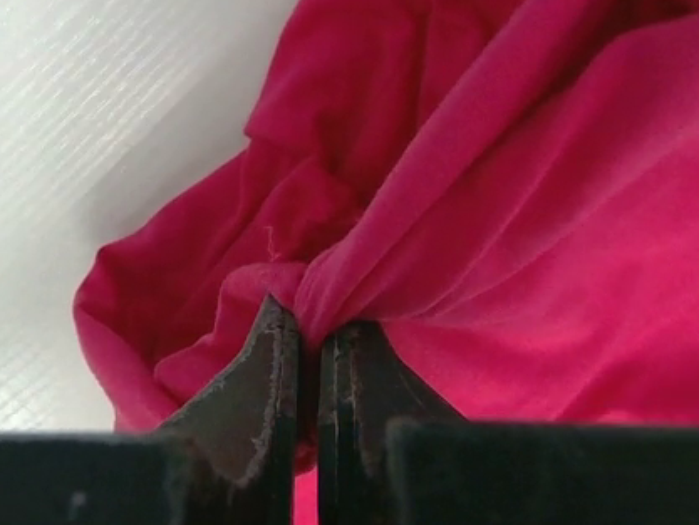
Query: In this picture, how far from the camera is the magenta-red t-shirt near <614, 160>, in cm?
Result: That's 13.4 cm.
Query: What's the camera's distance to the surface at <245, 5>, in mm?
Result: The camera is 184 mm from the surface at <245, 5>.
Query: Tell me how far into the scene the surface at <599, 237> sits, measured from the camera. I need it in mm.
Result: Roughly 159 mm.
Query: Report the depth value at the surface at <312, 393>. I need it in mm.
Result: Somewhere near 98 mm.
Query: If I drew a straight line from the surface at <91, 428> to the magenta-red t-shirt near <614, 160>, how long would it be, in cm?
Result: Somewhere around 18.9 cm.
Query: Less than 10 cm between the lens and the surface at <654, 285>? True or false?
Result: false
